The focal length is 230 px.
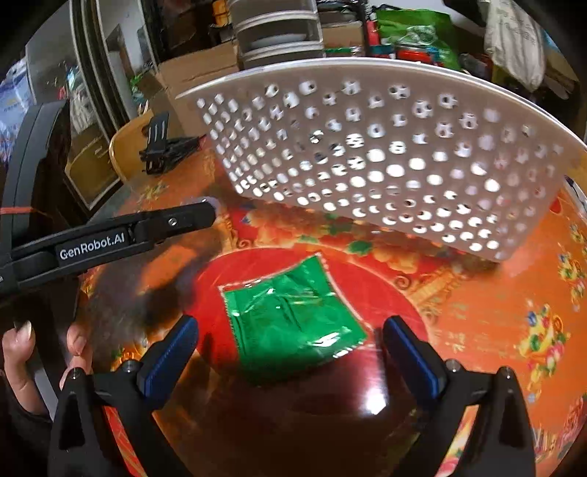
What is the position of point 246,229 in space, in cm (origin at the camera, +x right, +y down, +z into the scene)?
(-4.0, -2.1, 20.1)

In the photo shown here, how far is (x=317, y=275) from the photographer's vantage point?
13.5 centimetres

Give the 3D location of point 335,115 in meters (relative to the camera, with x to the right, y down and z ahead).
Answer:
(0.023, -0.071, 0.100)

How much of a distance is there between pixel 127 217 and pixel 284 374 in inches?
4.29

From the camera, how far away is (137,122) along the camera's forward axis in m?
0.462

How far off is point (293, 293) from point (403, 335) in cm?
6.7

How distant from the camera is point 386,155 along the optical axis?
0.347ft

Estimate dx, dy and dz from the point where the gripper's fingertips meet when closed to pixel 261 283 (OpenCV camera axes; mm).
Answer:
(-20, -16, 14)

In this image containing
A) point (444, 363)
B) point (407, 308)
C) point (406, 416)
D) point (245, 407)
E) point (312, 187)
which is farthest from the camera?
point (312, 187)

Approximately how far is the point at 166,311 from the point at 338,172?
16.3 cm

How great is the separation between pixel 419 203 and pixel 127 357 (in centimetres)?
24.2

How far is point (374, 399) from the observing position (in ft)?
0.321

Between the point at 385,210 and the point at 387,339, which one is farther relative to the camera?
the point at 385,210

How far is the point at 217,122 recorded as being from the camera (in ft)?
0.473

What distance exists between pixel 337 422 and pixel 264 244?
14.1 centimetres

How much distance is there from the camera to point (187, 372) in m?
0.123

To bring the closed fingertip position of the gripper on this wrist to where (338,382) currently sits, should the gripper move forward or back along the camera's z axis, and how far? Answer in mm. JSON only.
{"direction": "back", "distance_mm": 21}

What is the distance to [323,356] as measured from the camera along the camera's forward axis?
10.4cm

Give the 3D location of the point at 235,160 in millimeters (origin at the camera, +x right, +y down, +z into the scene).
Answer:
(-46, -77, 174)

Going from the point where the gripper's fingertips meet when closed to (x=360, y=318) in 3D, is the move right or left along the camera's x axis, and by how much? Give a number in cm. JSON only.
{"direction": "right", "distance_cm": 4.2}

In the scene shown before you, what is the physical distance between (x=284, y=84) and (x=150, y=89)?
441 millimetres

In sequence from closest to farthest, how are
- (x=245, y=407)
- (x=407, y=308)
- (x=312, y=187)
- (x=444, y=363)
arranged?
(x=444, y=363)
(x=245, y=407)
(x=407, y=308)
(x=312, y=187)

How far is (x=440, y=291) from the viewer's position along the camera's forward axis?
0.129m

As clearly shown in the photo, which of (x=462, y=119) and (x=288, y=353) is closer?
(x=462, y=119)

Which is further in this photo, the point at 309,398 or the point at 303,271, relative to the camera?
the point at 303,271

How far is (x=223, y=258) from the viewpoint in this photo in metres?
0.183

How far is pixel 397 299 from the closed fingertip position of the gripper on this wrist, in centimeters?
6.9
